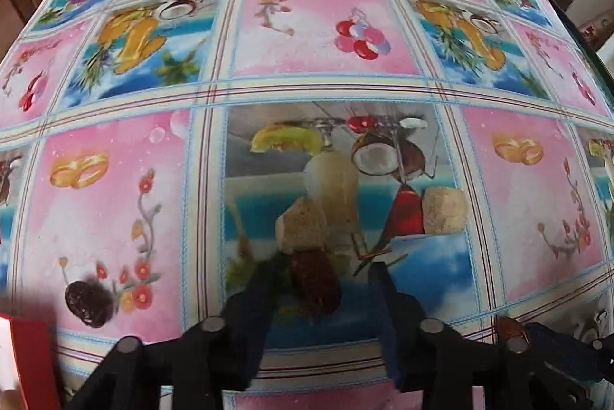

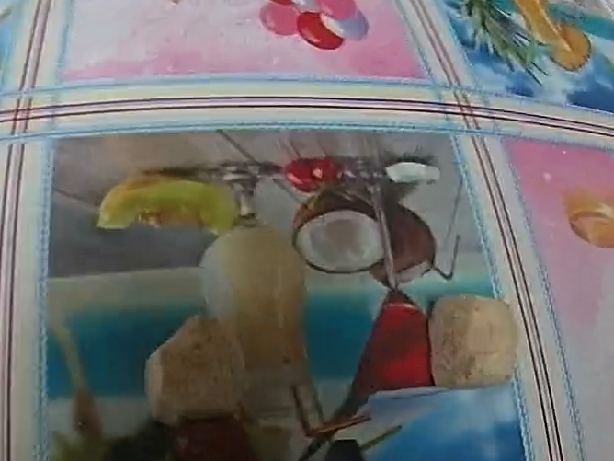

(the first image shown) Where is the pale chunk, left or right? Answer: right
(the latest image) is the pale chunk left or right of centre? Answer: right
